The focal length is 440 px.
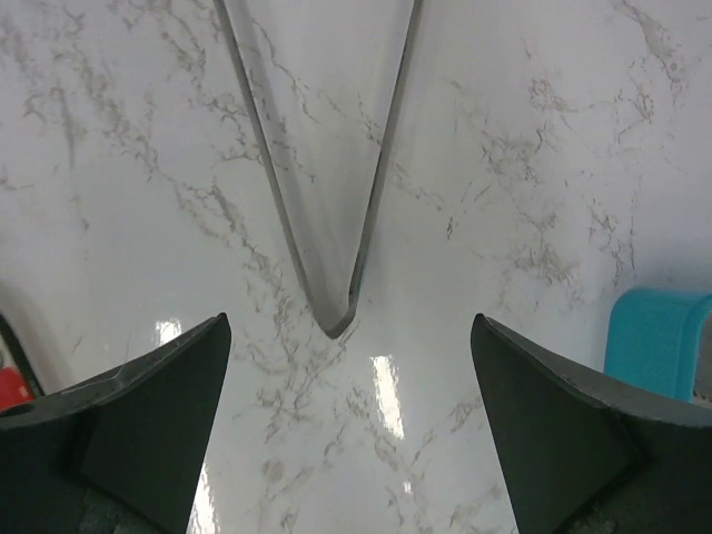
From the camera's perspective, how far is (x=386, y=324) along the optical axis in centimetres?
25.4

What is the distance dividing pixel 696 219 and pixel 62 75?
0.387 meters

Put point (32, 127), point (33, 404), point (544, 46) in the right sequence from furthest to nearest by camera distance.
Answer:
point (544, 46), point (32, 127), point (33, 404)

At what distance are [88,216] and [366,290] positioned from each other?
159 mm

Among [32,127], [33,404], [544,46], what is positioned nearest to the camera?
[33,404]

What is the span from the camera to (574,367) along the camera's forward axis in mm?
99

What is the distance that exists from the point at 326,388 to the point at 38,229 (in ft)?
0.593

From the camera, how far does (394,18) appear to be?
254 millimetres

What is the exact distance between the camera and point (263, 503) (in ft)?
0.811

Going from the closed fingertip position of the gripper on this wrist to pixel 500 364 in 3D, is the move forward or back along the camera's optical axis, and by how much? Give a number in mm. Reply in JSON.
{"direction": "back", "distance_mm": 27}

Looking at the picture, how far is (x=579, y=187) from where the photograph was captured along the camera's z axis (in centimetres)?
26.6

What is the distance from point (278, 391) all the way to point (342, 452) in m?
0.052

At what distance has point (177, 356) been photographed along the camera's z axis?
0.353 feet

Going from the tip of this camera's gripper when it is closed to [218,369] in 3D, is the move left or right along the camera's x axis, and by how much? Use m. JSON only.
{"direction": "left", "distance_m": 0.042}

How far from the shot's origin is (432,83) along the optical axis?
0.256m

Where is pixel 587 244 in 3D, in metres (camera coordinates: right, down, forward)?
(0.144, -0.015, 0.267)

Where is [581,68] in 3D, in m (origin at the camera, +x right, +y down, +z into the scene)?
(0.141, -0.123, 0.266)

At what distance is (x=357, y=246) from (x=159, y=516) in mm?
175

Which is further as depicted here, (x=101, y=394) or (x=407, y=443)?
(x=407, y=443)

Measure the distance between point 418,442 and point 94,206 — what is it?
22.8 cm

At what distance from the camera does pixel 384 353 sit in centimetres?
25.4

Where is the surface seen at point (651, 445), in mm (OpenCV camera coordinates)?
(42, 25, 61)

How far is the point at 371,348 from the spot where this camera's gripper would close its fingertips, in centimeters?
10.8

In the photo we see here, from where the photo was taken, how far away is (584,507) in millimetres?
79

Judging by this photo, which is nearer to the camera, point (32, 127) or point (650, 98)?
point (32, 127)

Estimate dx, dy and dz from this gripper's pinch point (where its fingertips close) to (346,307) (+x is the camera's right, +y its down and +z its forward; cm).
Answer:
(-0.2, 0.2, 10.2)
